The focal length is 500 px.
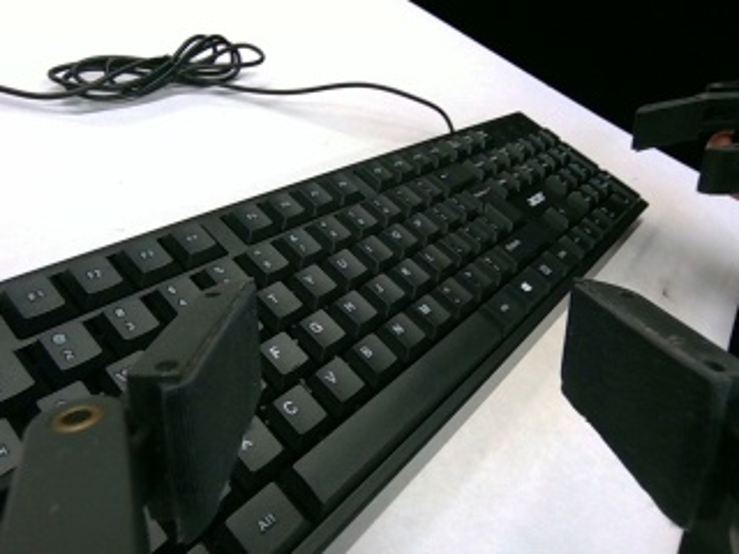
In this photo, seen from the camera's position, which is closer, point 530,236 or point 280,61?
point 530,236

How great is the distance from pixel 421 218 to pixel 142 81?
0.582 ft

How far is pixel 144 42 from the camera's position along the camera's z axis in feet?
1.10

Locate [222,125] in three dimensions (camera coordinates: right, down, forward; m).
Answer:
(-0.087, -0.090, 0.298)

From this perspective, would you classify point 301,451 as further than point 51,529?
Yes

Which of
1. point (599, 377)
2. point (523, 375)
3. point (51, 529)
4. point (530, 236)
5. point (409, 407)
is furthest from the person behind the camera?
point (530, 236)

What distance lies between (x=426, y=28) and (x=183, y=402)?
1.901ft

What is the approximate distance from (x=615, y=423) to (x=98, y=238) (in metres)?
0.20

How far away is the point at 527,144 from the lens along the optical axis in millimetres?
363

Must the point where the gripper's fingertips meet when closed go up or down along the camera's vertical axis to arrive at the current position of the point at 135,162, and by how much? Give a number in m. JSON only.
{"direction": "up", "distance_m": 0.065}

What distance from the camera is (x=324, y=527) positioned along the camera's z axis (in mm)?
143

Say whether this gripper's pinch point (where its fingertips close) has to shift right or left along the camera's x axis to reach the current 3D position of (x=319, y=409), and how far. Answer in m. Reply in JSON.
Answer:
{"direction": "left", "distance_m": 0.026}

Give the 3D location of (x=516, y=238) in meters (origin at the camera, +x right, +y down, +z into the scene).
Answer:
(0.080, -0.021, 0.274)

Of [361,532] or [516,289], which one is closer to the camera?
[361,532]

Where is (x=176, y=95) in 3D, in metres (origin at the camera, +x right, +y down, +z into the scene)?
(-0.117, -0.110, 0.303)

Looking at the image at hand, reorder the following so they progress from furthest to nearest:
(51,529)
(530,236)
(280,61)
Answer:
(280,61)
(530,236)
(51,529)

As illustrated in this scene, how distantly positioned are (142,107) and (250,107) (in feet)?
0.22

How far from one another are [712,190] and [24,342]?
0.29 m

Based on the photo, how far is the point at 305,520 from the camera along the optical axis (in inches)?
5.52

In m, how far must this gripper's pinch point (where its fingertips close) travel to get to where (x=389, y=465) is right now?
0.07

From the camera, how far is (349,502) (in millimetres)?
151

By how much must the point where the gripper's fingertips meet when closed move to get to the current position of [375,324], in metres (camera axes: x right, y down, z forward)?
(-0.008, 0.011, 0.087)

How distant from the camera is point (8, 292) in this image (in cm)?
15.4

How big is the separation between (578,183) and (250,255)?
0.26 metres

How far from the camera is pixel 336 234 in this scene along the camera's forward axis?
224mm

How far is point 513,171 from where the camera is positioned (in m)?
0.33

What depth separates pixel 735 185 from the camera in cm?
23.9
